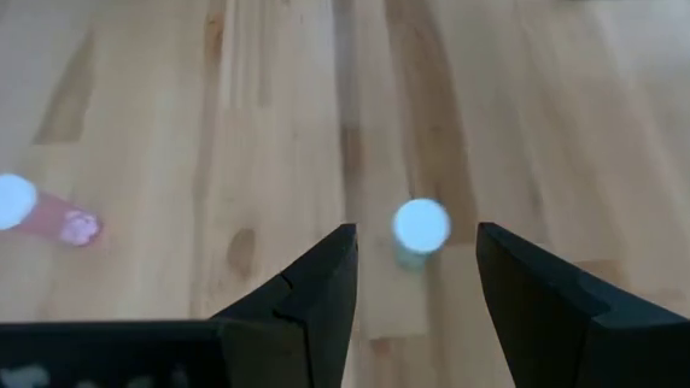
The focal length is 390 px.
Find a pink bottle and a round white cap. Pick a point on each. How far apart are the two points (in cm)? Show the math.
Pink bottle: at (31, 212), depth ~ 19.6 cm
Round white cap: at (15, 194), depth ~ 19.0 cm
Difference across the image ~ 1.0 cm
Depth difference = 19.6 - 19.0 = 0.6 cm
Straight-line distance = sqrt(difference across the image**2 + depth difference**2) = sqrt(1.0**2 + 0.6**2) = 1.2 cm
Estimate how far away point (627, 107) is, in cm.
29.3
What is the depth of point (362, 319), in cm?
23.1
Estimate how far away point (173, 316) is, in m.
0.23
